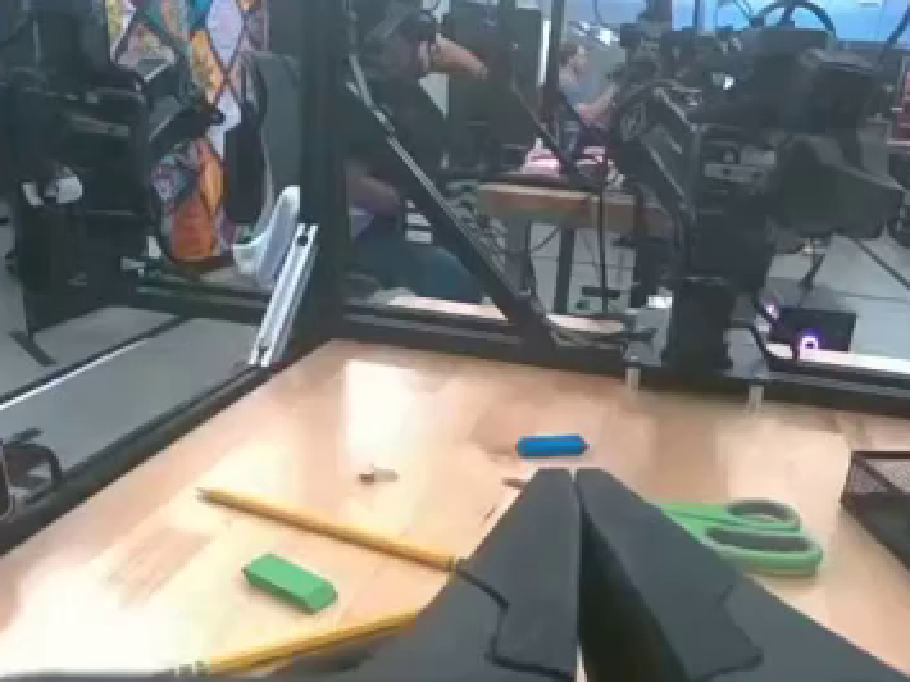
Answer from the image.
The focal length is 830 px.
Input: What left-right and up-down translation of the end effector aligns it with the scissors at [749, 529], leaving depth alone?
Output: 0.139 meters right / 0.197 meters down
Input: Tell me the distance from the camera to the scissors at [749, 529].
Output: 0.490 meters
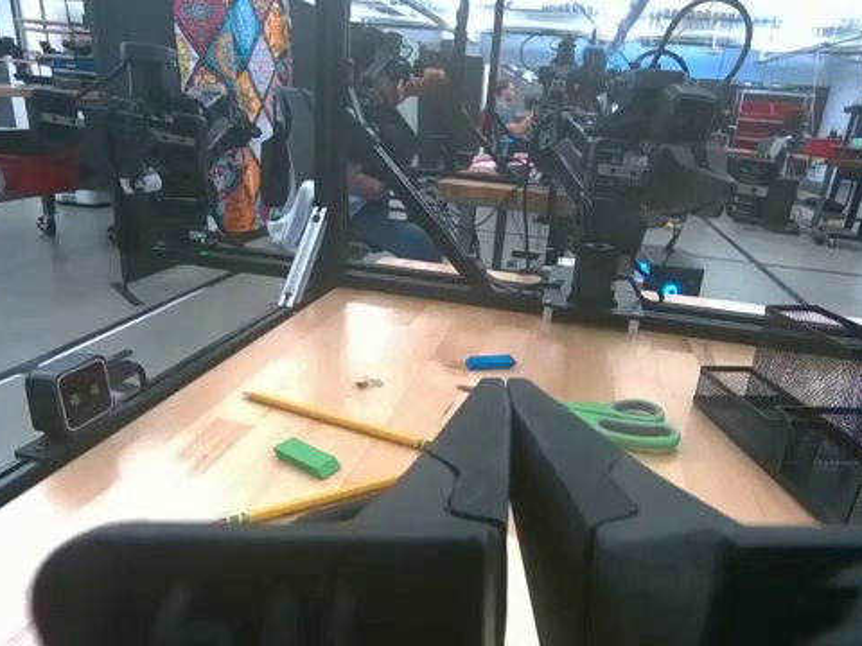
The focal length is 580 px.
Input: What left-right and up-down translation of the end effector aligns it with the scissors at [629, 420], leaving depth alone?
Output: 0.139 meters right / 0.198 meters down
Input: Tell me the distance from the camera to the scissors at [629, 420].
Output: 0.491 meters
